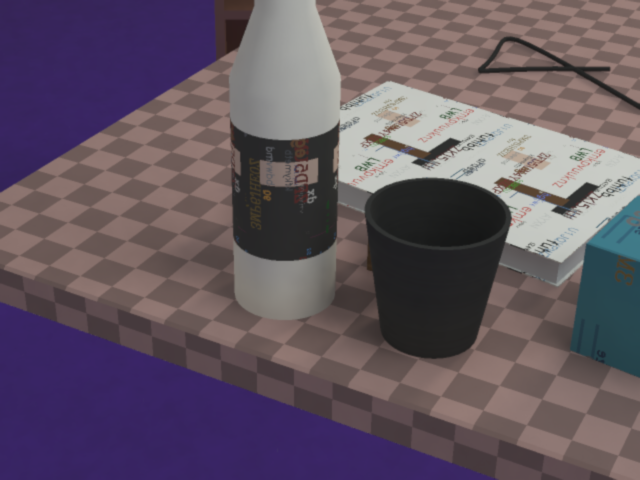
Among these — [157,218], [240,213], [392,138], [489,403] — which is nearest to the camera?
[489,403]

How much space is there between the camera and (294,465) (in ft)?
6.283

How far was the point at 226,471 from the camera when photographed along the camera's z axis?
1.900m

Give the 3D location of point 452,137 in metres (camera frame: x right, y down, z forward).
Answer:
(0.095, -0.074, 0.845)

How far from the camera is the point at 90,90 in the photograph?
10.475 feet

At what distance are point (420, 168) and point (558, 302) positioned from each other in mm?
155

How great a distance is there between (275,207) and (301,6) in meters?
0.110

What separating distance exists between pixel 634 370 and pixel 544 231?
0.128 meters

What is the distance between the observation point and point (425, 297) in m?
0.618

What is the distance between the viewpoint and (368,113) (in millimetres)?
878

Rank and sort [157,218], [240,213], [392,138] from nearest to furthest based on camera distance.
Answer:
[240,213] → [157,218] → [392,138]

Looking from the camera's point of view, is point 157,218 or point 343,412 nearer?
point 343,412

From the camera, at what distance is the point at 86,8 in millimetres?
3744

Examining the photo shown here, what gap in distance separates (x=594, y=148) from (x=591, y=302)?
0.230 metres

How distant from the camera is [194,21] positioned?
3.658 m

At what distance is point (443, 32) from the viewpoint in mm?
1075

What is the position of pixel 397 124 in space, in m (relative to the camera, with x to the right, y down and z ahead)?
(0.057, -0.085, 0.862)

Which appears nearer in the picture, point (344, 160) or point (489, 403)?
point (489, 403)

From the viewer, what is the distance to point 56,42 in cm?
349.0

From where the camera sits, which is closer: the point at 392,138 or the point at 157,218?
the point at 157,218

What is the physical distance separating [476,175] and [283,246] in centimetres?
19.8

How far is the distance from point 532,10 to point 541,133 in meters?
0.314

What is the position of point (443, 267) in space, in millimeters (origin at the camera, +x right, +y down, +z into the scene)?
(64, 14, 604)
